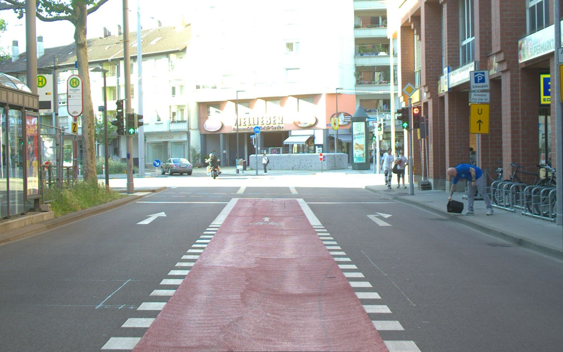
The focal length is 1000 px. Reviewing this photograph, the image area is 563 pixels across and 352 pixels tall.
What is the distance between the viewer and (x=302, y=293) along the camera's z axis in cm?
1126

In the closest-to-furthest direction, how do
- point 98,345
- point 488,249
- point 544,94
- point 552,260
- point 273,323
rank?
point 98,345 → point 273,323 → point 552,260 → point 488,249 → point 544,94

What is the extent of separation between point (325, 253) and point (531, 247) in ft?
13.3

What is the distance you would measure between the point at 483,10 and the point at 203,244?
17.3 metres

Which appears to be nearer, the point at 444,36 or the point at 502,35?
the point at 502,35

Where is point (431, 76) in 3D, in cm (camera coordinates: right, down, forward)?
(615, -388, 4081)

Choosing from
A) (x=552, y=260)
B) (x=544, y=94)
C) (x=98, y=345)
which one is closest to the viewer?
(x=98, y=345)

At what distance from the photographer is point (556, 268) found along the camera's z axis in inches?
559

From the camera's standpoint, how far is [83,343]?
323 inches

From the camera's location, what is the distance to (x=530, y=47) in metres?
26.1

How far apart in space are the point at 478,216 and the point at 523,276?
34.6 ft

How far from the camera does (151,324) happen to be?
902 centimetres

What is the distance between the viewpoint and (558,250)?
15.9 m

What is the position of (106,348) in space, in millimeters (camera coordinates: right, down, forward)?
(-1351, 1367, 7843)

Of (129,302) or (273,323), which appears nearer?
(273,323)

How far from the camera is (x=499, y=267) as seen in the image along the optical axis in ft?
47.0

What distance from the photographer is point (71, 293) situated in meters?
10.8

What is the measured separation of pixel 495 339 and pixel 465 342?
1.23 feet

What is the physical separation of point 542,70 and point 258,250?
44.4ft

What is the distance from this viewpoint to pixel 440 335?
8.70m

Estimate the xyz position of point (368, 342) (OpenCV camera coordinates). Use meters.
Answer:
(0.73, 1.38, 8.22)

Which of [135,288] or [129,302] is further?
[135,288]

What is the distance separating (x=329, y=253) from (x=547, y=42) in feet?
36.6
